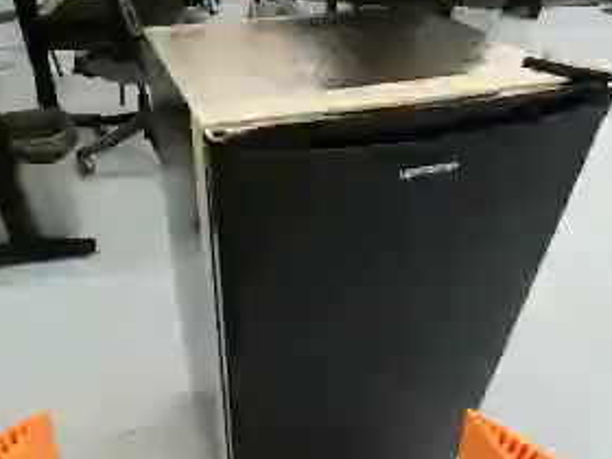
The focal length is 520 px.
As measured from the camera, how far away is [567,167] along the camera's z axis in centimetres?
66.6

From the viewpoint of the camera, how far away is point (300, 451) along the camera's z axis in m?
0.780

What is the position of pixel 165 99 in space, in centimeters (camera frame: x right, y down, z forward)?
(-18.2, -16.3, 68.5)

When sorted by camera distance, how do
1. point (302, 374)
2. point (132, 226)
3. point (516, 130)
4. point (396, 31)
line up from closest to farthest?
1. point (516, 130)
2. point (302, 374)
3. point (396, 31)
4. point (132, 226)

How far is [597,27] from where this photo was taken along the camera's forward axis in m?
4.502

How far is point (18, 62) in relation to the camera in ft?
10.668

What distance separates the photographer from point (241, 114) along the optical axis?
0.524 metres

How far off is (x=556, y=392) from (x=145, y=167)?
5.462ft

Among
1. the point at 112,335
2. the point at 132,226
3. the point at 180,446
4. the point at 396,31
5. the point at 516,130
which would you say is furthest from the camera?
the point at 132,226

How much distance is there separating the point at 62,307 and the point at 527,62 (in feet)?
4.135

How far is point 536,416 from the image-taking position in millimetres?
1203

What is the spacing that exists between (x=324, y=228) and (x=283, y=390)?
252mm

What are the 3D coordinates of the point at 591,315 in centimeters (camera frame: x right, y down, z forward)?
(81.5, 25.6, 153.7)

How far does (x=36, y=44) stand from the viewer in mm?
2182

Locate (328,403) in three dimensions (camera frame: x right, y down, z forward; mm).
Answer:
(34, 256, 738)

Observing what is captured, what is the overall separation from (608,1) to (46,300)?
5.577m

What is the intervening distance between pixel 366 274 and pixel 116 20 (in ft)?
4.786

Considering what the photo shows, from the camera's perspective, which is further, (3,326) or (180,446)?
(3,326)

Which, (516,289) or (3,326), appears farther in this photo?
(3,326)

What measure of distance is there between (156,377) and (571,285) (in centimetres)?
126.7

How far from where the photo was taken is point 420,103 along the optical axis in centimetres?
57.1

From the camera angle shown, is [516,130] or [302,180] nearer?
[302,180]

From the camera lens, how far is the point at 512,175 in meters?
0.637
